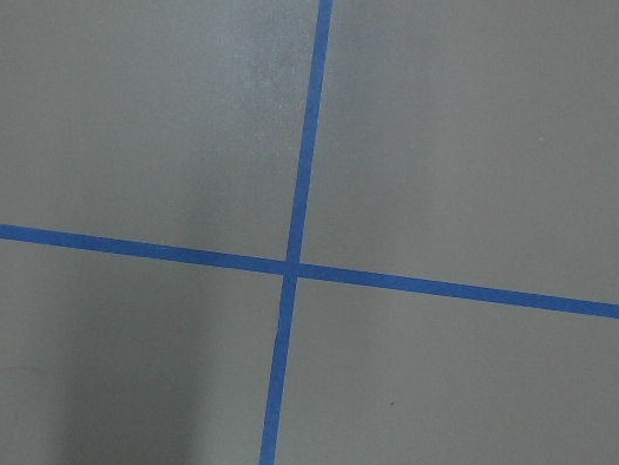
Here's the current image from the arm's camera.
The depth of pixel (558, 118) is 42.4cm.
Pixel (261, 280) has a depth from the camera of 38.3cm.
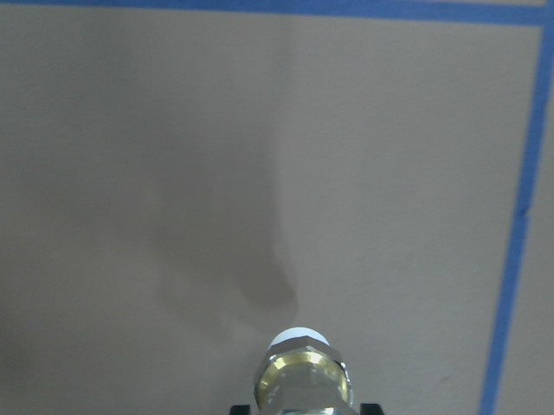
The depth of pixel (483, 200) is 22.5cm.
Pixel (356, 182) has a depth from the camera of 22.4cm.
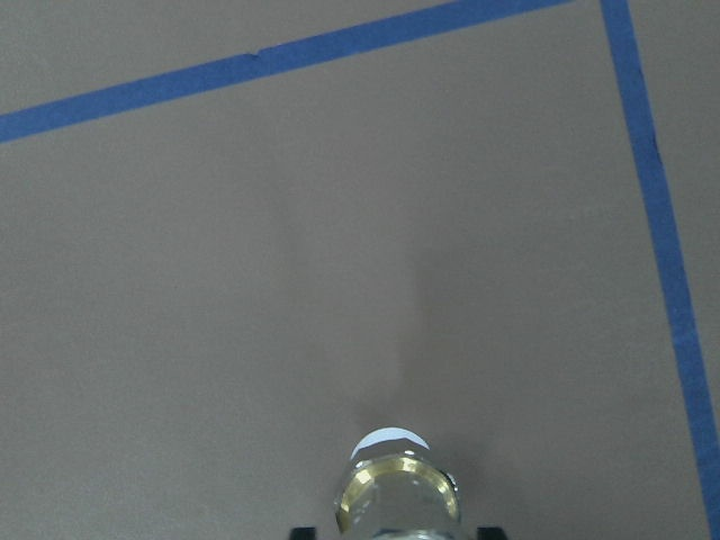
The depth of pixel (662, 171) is 19.9cm.
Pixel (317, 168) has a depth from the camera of 20.0cm.
